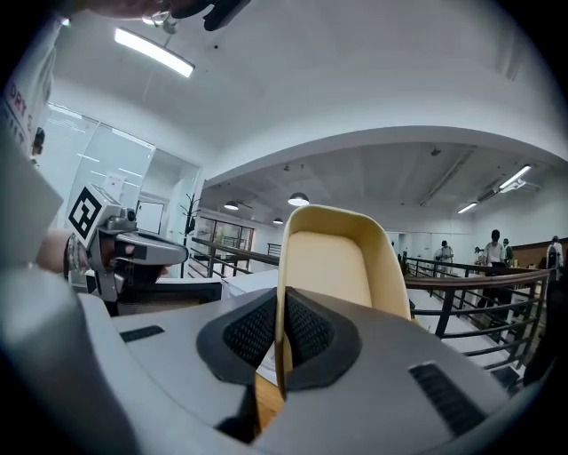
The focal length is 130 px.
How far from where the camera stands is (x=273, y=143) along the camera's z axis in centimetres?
144.0

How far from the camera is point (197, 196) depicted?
2.136m

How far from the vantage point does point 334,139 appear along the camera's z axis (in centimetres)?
104.9

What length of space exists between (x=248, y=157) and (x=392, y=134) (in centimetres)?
163.5

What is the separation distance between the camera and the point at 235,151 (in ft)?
6.337

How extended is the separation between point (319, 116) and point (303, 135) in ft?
0.928

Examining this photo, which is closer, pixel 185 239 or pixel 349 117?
pixel 349 117

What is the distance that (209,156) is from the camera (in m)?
2.275

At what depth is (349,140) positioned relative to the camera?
3.367ft

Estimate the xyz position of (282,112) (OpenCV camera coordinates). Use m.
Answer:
(-0.030, -1.541, 1.516)

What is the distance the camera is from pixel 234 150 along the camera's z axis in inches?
77.13

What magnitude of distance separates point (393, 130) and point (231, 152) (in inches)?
87.48

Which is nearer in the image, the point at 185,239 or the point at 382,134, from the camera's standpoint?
the point at 382,134

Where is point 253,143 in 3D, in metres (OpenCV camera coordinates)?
(-0.443, -1.152, 1.695)

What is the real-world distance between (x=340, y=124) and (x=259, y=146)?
1.025 m

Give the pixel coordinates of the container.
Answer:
(333, 257)

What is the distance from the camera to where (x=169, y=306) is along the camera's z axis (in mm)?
241

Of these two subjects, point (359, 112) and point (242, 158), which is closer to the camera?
point (359, 112)
